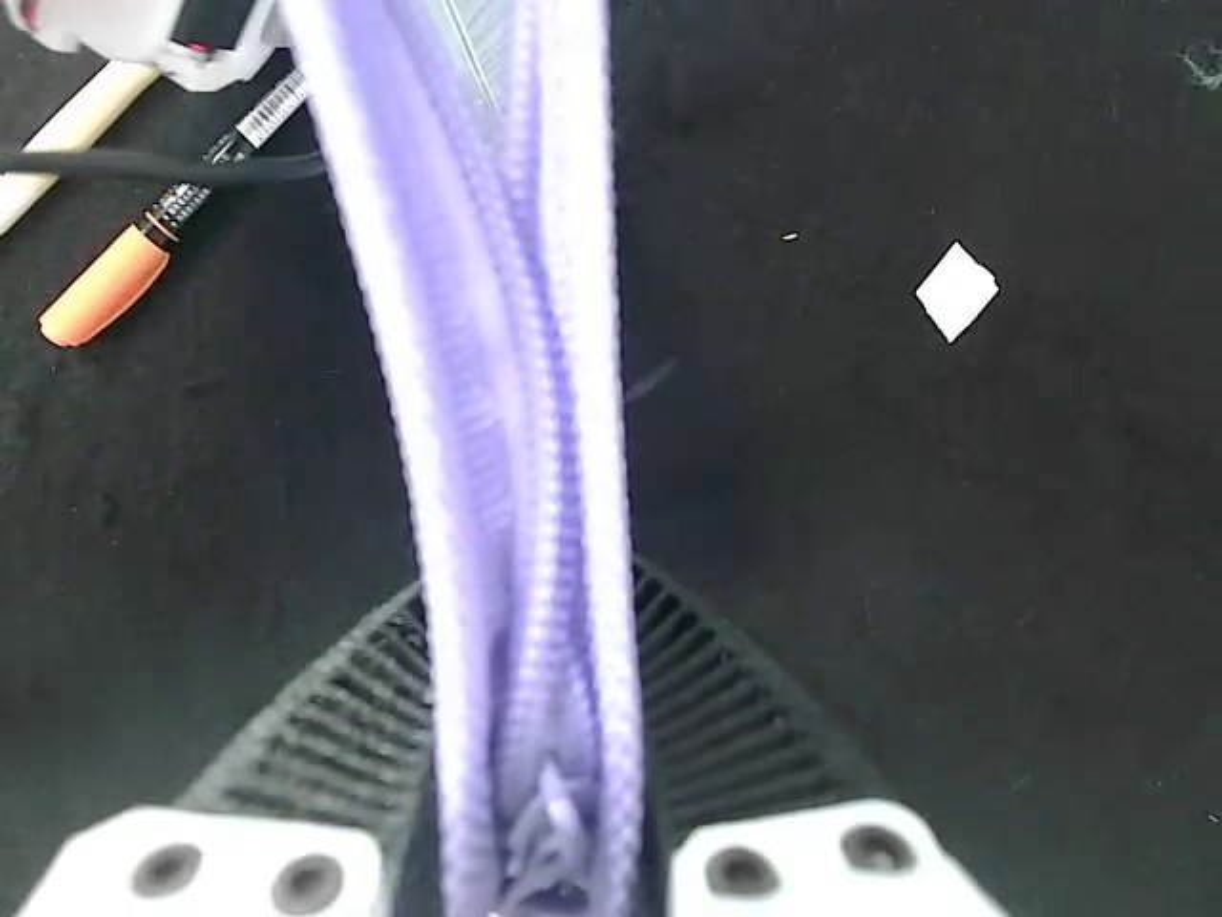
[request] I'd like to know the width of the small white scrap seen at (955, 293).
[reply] around 2 centimeters
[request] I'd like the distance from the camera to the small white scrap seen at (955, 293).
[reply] around 27 centimeters
